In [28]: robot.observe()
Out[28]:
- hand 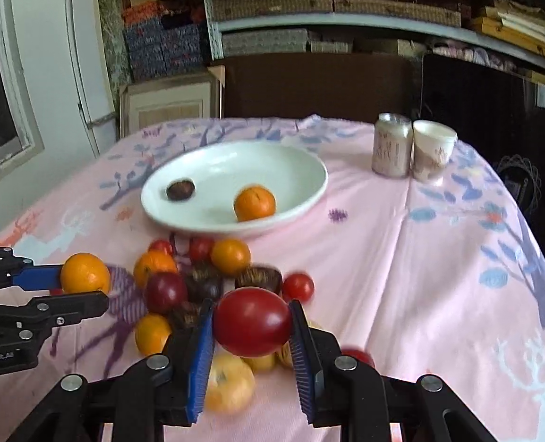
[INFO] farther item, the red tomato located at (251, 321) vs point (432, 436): red tomato located at (251, 321)
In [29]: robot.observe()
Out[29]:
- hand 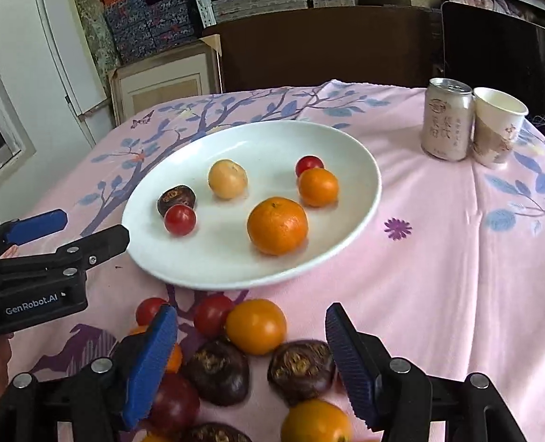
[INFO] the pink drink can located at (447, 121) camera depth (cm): 27.2
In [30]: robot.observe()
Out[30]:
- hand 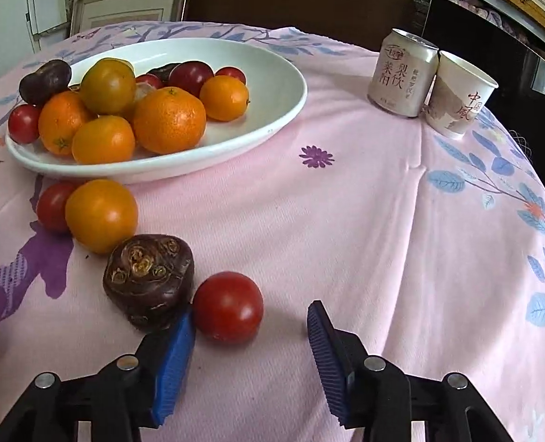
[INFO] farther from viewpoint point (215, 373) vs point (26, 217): point (26, 217)
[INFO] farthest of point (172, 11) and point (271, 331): point (172, 11)
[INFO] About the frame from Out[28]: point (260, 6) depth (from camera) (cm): 99.0
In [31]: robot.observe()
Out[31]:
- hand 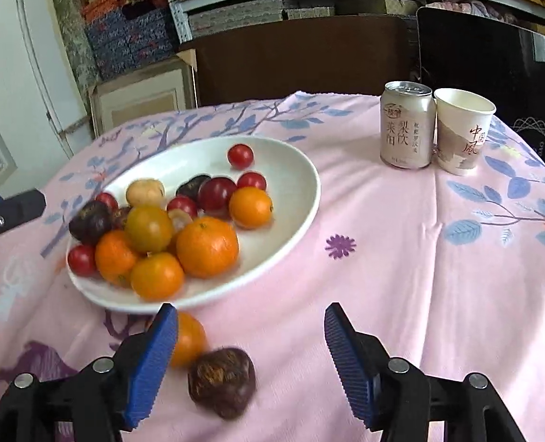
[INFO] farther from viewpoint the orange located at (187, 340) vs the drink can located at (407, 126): drink can
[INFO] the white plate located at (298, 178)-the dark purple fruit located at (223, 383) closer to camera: dark purple fruit
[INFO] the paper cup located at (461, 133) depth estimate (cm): 24.4
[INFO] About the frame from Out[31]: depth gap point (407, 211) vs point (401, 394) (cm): 19.1
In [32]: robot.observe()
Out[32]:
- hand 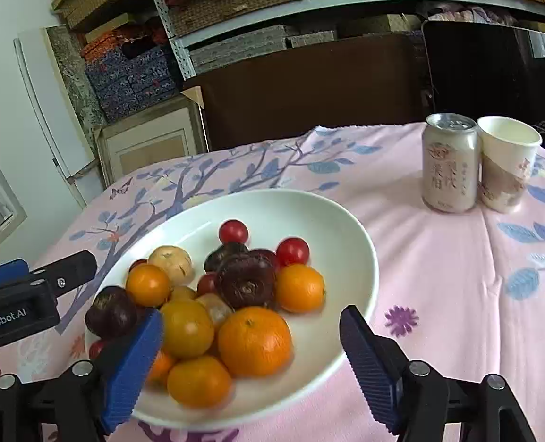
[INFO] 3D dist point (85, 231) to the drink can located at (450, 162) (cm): 55.0
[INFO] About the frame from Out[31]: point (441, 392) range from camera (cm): 6.4
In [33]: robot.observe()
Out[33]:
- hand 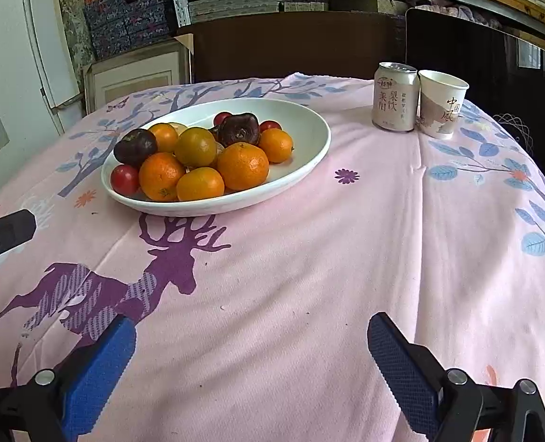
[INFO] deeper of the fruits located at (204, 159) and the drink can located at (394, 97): drink can
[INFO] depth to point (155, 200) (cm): 25.3
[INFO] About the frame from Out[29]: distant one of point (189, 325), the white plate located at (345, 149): white plate located at (345, 149)
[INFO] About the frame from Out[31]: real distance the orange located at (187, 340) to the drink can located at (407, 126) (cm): 27.9
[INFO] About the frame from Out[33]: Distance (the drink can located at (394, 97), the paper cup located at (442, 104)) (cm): 6.7
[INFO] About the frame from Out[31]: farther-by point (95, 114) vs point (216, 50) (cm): 22.4
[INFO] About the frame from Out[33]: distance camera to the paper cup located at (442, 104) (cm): 30.9
